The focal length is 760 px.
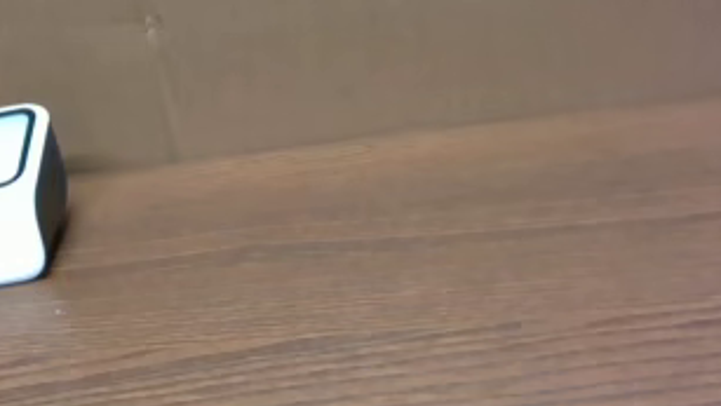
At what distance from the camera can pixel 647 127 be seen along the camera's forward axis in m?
0.58

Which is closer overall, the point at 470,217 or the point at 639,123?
the point at 470,217

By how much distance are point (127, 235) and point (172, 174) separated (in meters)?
0.10

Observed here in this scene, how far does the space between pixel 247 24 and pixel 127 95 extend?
0.390ft

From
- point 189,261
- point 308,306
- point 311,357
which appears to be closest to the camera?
point 311,357

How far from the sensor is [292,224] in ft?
1.71

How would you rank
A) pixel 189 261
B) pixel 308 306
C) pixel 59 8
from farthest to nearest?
1. pixel 59 8
2. pixel 189 261
3. pixel 308 306

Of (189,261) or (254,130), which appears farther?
(254,130)

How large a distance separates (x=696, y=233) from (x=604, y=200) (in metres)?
0.06

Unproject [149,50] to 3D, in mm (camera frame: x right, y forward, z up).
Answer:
(-171, 596, 124)

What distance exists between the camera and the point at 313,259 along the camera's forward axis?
47.8 cm

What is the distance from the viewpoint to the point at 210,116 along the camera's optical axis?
2.046 ft

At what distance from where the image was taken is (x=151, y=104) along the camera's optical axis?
61.8 centimetres

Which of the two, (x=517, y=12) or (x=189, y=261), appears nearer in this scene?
(x=189, y=261)

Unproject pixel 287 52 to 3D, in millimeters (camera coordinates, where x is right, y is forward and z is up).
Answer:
(-58, 600, 119)

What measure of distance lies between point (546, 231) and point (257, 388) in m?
0.20

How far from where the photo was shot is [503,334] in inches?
15.66

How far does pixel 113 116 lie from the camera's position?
0.62 m

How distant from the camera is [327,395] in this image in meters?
0.37

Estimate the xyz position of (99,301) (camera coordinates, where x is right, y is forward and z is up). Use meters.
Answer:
(-0.163, 0.459, -0.062)

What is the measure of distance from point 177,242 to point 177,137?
14.7 centimetres

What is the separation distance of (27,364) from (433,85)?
36.8cm

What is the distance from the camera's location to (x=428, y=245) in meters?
0.48
